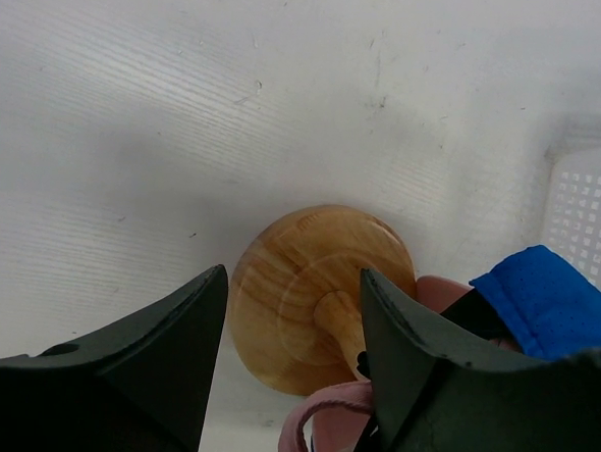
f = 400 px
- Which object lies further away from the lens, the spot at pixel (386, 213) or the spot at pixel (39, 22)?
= spot at pixel (386, 213)
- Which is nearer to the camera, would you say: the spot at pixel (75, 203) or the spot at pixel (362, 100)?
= spot at pixel (75, 203)
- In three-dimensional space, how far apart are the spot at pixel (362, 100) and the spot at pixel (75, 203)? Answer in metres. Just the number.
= 0.207
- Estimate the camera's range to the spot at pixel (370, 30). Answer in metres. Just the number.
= 0.287
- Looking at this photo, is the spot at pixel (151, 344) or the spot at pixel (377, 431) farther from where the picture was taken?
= spot at pixel (377, 431)
